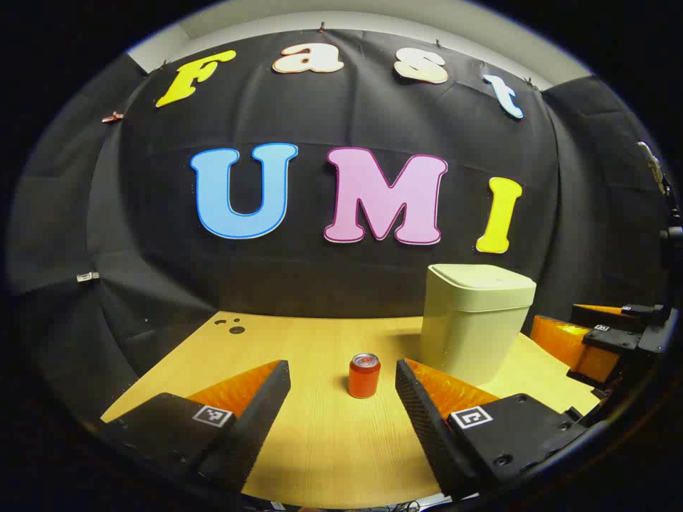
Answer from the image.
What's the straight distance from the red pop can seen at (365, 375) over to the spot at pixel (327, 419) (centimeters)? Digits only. 13
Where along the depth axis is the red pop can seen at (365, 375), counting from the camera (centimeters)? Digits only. 37
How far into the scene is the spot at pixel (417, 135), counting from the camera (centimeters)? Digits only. 56
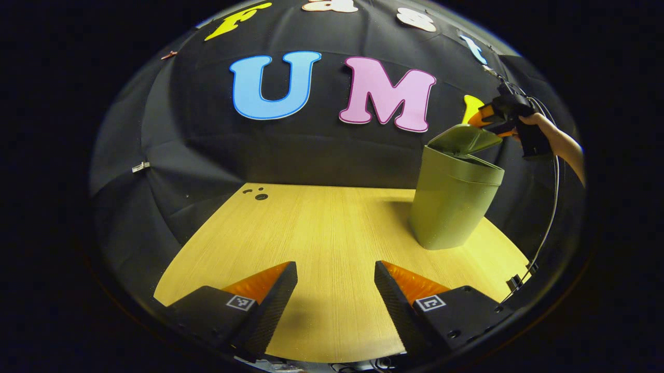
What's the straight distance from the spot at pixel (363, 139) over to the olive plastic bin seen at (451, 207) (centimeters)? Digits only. 41
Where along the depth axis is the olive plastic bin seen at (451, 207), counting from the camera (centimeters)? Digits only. 30
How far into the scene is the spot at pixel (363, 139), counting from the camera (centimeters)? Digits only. 58
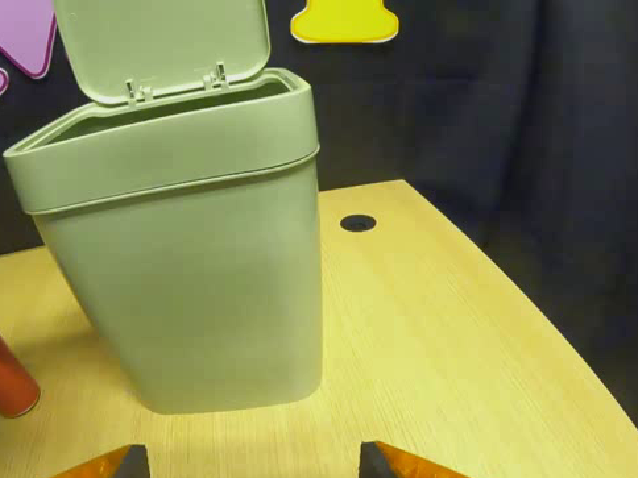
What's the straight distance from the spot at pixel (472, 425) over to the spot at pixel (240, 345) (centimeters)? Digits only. 21
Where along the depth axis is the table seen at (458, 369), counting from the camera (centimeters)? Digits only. 37
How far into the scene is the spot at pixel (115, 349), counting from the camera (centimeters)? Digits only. 28
